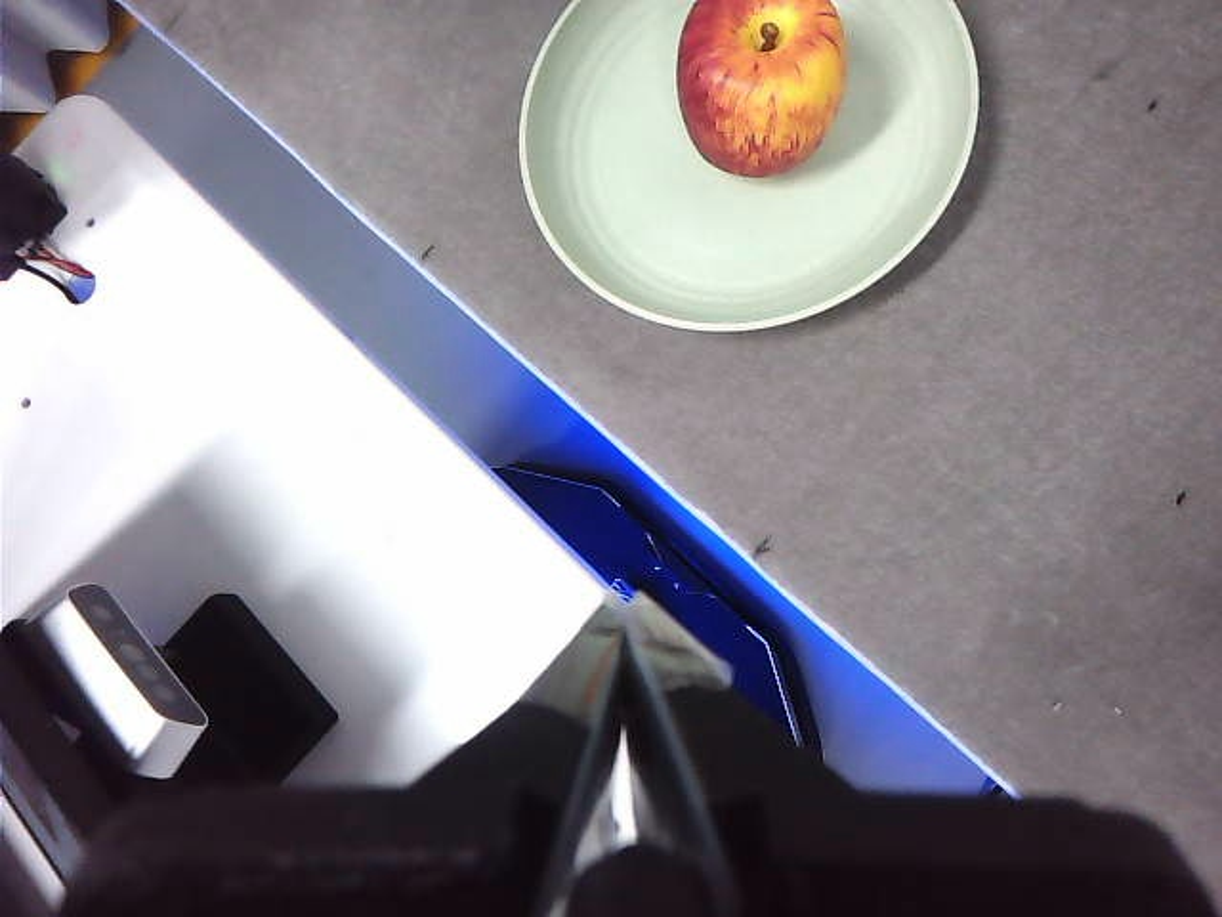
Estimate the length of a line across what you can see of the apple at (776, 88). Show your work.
Physical size ≈ 6.6 cm
Opposite edges: (678, 88), (844, 88)
Size in pixels = 844 − 678 = 166 px
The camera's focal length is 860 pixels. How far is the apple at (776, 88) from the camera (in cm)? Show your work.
Distance from the camera = focal length × physical size / size in pixels = 860 × 6.6 / 166 = 34.2 cm
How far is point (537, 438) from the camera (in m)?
1.231
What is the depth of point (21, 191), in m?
0.455
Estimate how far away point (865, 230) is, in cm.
37.8
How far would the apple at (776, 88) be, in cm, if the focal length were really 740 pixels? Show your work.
Distance from the camera = focal length × physical size / size in pixels = 740 × 6.6 / 166 = 29.4 cm
